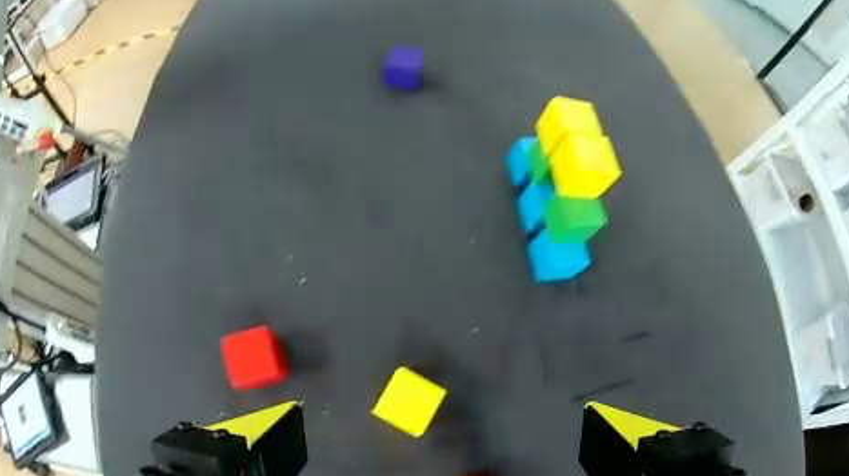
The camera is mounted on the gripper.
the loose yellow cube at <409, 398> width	0.034 metres.
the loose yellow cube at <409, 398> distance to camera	0.207 metres.
